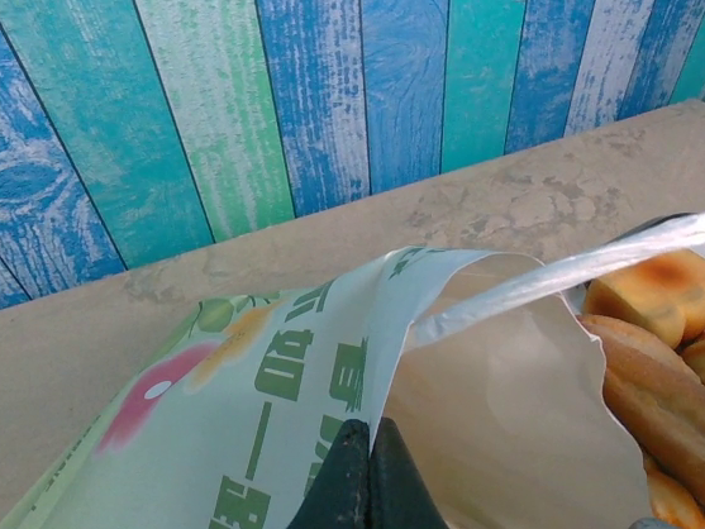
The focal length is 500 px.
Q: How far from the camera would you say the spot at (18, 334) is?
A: Close to 18.0 inches.
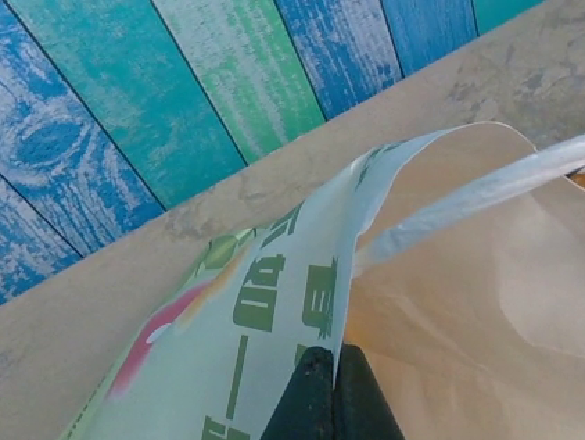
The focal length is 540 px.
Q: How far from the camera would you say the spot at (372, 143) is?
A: Close to 19.5 inches.
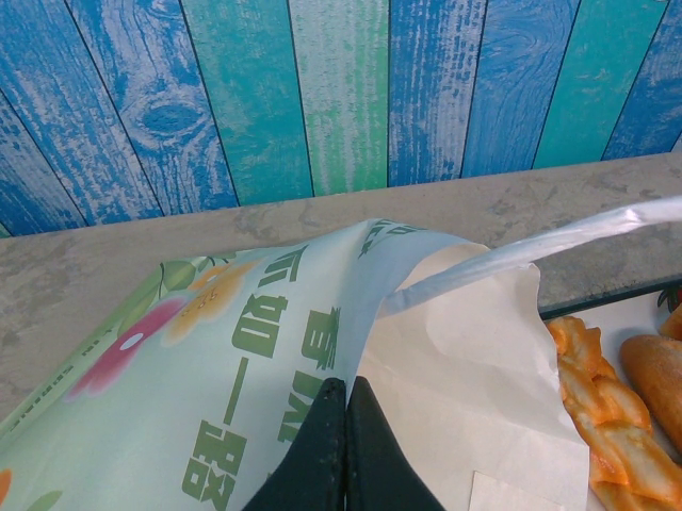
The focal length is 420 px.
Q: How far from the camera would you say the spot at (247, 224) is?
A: Close to 19.0 inches.
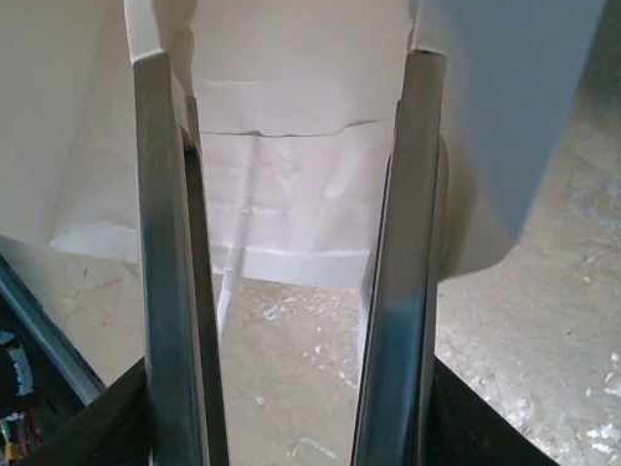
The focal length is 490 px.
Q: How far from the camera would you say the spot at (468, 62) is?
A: Close to 6.8 inches.
